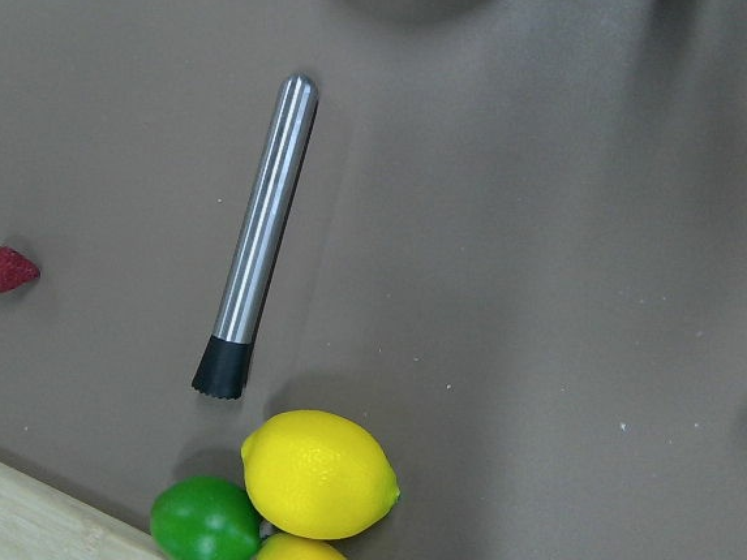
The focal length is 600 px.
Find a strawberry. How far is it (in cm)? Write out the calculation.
Position in the image: (7, 270)
Endpoints: (9, 248), (9, 289)
Size in the image = 289 - 248 = 41 px
Actual size: about 2.9 cm
Distance from the camera = focal length * actual size / size in the image = 600 * 2.9 / 41 = 42.4 cm
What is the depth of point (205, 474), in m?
0.40
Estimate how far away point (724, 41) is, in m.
0.34
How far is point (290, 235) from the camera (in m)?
0.39
